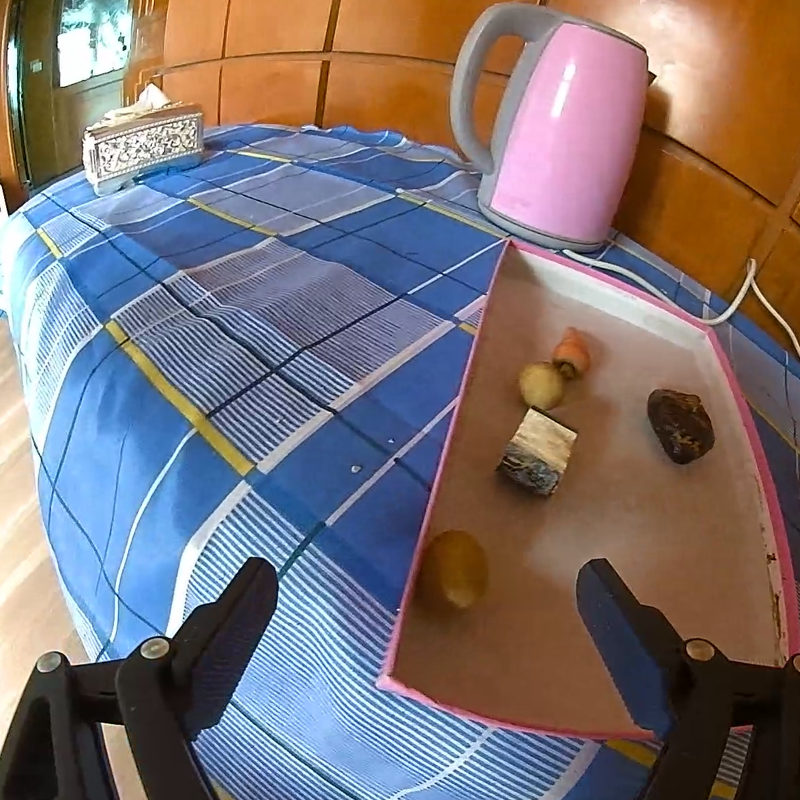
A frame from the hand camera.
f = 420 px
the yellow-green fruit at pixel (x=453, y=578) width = 0.9in
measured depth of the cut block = 6.1in
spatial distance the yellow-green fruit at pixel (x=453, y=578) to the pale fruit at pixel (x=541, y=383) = 4.3in
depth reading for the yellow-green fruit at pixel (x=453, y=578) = 4.8in
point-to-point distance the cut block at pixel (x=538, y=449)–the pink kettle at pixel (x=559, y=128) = 11.9in
